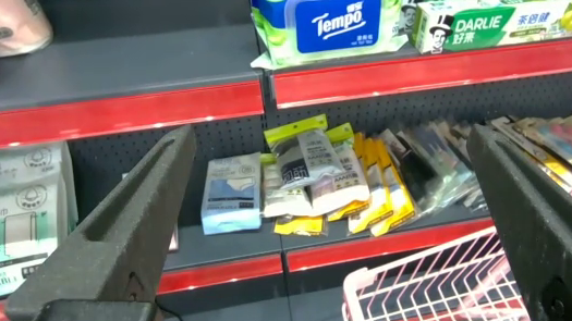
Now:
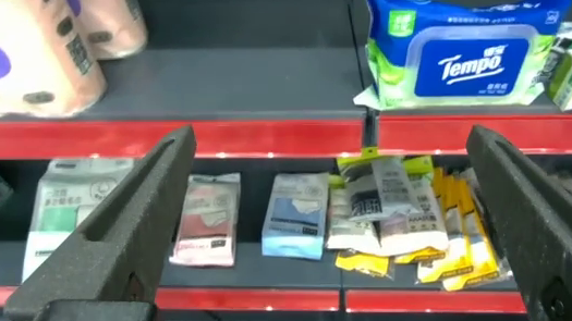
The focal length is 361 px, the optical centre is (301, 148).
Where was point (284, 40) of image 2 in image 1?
[188, 23]
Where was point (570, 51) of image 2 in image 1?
[419, 4]
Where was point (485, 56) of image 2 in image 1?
[348, 12]
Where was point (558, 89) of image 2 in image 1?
[417, 37]
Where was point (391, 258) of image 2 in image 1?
[324, 217]
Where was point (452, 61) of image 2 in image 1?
[322, 19]
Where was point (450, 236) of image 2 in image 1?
[372, 188]
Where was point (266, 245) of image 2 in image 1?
[206, 225]
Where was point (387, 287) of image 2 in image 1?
[323, 243]
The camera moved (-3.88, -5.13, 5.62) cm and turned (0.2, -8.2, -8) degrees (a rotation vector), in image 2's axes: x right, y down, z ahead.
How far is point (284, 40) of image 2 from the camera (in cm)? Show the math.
In image 1: (188, 23)
Lens distortion: small
With the camera's turn undone = (188, 23) rotated by (-0.2, 8.2, 8) degrees = (260, 18)
Shift in x = 260 - 284 = -24 px
Pixels from centre = 260 - 301 = -41 px
Depth = (focal length * move right - pixels from centre * move ahead) / shift = (361 * (-3.88) - (-41) * 5.62) / (-24) = (-1400.68 - (-230.42)) / (-24) = -1170.26 / (-24) = 48.8 cm
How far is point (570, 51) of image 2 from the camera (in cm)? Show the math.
In image 1: (419, 4)
Lens distortion: small
With the camera's turn undone = (419, 4) rotated by (-0.2, 8.2, 8) degrees = (500, 19)
Shift in x = 500 - 570 = -70 px
Pixels from centre = 500 - 301 = 199 px
Depth = (focal length * move right - pixels from centre * move ahead) / shift = (361 * (-3.88) - 199 * 5.62) / (-70) = (-1400.68 - 1118.38) / (-70) = -2519.06 / (-70) = 36.0 cm
